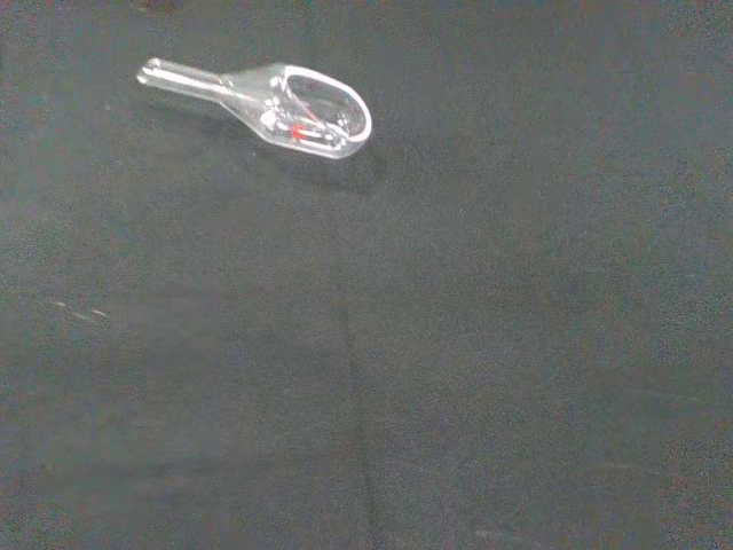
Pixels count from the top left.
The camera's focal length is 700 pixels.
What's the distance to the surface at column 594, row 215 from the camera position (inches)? 15 in, roughly.
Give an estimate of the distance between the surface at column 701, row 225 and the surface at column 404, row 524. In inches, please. They're about 10 in apart.
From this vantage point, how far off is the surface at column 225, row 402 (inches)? Depth: 11 in.
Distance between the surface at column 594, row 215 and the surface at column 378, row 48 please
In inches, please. roughly 6 in
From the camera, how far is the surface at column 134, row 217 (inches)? It's about 12 in away.
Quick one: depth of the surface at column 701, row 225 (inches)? Approximately 16 in.
